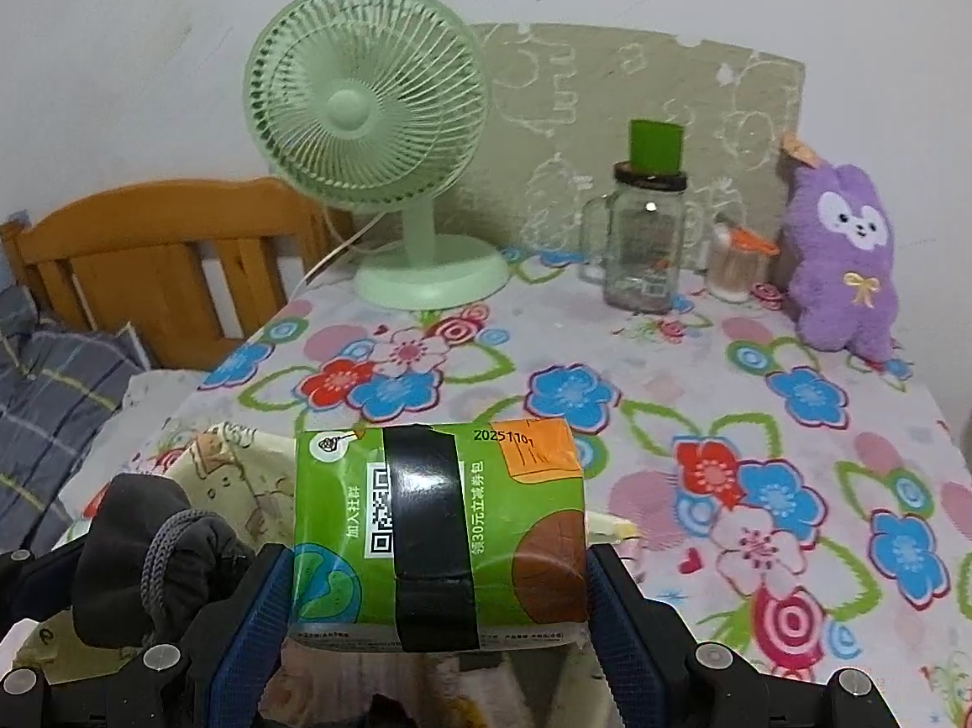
From the look of it, the tissue pack seen at (438,535) is 11.6 cm from the camera.
The tissue pack seen at (438,535) has a width of 6.7 cm.
